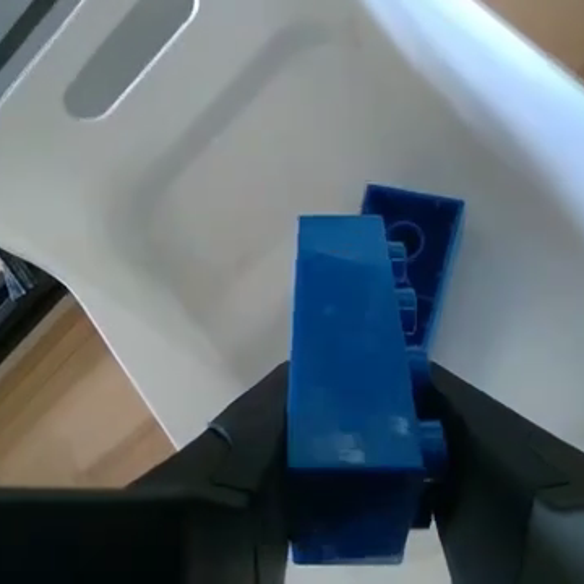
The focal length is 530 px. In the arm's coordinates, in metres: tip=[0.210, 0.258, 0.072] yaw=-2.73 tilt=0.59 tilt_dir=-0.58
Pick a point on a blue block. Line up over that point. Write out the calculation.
Blue block: at (344, 359)
Where the gripper would land: (365, 388)
Offset right in the picture ~ 0.002 m
Offset up in the picture ~ 0.005 m
Picture right, in the arm's axes = (cos(yaw), sin(yaw)) = (cos(-2.73), sin(-2.73)) = (-0.916, -0.400)
Picture up, in the arm's axes = (-sin(yaw), cos(yaw)) = (0.400, -0.916)
Move = offset right * picture right + offset up * picture up = 0.002 * (-0.916, -0.400) + 0.005 * (0.400, -0.916) = (0.000, -0.005) m
New position = tip + move = (0.210, 0.258) + (0.000, -0.005) = (0.210, 0.253) m
Length of the move = sqrt(0.000**2 + (-0.005)**2) = 0.005 m
Lined up before the move (within 0.02 m)? 0.005 < 0.02, so yes
